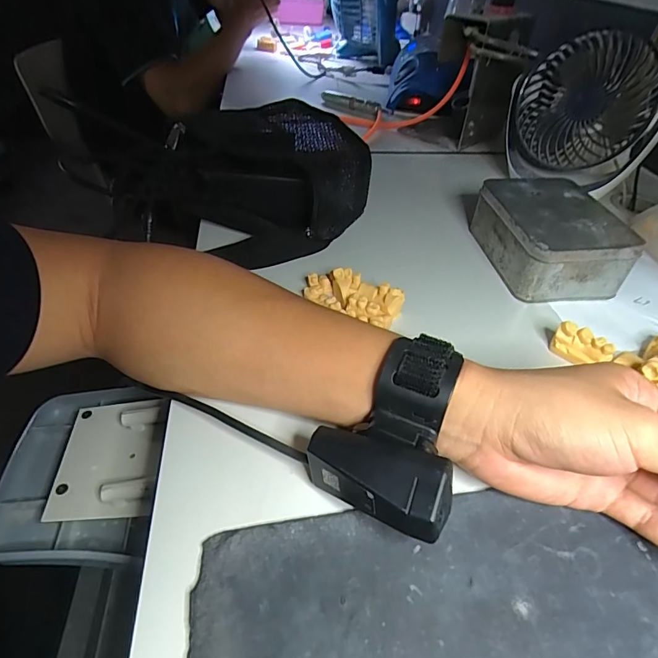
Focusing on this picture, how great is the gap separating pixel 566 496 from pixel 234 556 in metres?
0.167

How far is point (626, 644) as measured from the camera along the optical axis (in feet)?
0.596

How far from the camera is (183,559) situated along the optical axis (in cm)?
20.2

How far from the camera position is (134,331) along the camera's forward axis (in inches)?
9.75

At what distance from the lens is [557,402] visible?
186 mm

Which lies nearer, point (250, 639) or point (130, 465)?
point (250, 639)

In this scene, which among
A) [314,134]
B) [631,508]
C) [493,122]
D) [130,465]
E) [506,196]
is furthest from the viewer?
[493,122]

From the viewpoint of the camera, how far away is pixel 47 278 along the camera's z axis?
23.2 centimetres

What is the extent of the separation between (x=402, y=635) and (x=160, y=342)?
186 millimetres

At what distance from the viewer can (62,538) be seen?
0.959ft

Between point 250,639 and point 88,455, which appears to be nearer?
point 250,639

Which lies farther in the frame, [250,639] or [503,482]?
[503,482]

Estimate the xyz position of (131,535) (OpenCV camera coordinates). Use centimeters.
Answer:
(-13.7, 14.4, 29.9)

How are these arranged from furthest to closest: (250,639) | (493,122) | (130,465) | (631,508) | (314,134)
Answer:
(493,122), (314,134), (130,465), (631,508), (250,639)

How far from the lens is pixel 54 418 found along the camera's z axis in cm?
35.7

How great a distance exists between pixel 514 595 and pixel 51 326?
0.896ft

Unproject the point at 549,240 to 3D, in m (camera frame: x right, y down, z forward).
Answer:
(0.171, -0.069, 0.327)

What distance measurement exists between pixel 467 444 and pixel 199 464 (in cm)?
14.5

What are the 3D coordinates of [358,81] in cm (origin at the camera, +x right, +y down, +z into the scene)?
(5.8, -47.5, 81.4)

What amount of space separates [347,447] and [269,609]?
0.251 ft

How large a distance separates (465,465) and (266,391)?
0.112 metres

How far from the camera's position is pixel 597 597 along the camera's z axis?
194 mm

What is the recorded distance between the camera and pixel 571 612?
0.620 feet
